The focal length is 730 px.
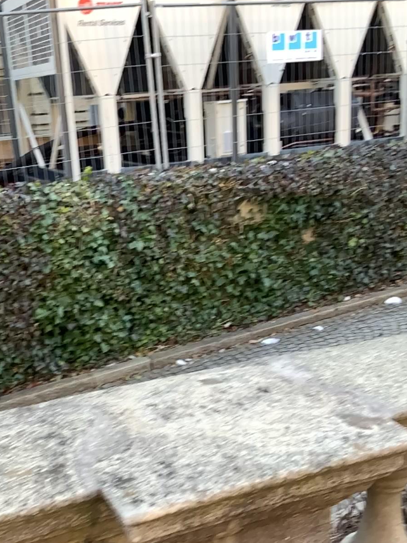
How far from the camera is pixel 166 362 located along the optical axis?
1.54 metres

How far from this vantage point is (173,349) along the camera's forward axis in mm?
1651

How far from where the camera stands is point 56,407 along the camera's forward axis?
50.6 inches

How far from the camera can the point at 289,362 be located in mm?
1490

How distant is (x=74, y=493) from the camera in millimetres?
1020

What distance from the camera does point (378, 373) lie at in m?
1.46

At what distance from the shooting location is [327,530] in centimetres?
136

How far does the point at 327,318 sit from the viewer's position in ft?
5.88

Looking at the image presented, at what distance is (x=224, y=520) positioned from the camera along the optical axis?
1.15m
